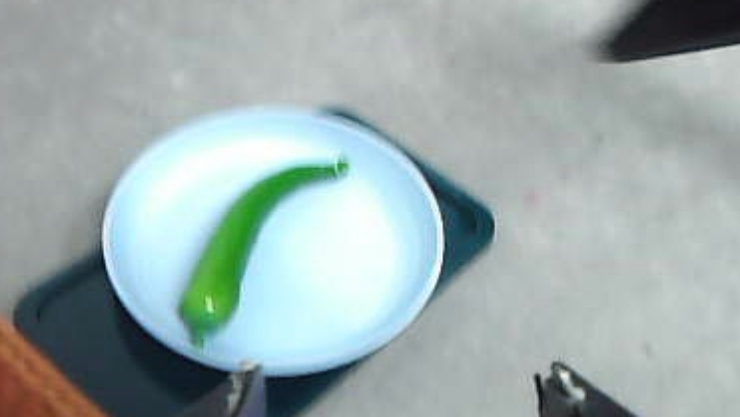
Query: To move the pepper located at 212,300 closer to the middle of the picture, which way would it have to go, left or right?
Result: Right
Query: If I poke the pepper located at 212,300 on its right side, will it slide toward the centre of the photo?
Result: No
